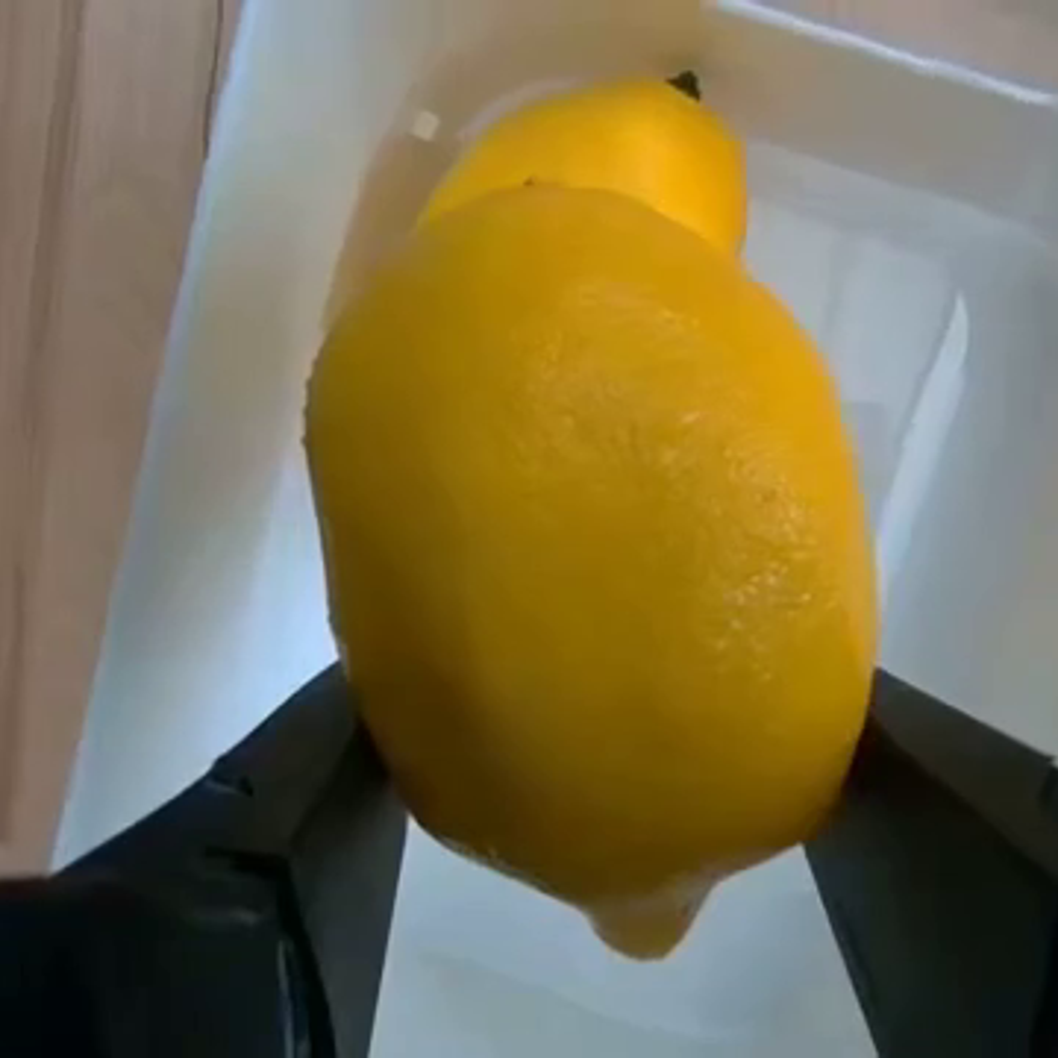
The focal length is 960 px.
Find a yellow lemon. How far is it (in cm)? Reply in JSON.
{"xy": [586, 474], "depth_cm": 7.0}
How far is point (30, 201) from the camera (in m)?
0.19
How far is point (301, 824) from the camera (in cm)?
6.5
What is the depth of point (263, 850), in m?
0.06
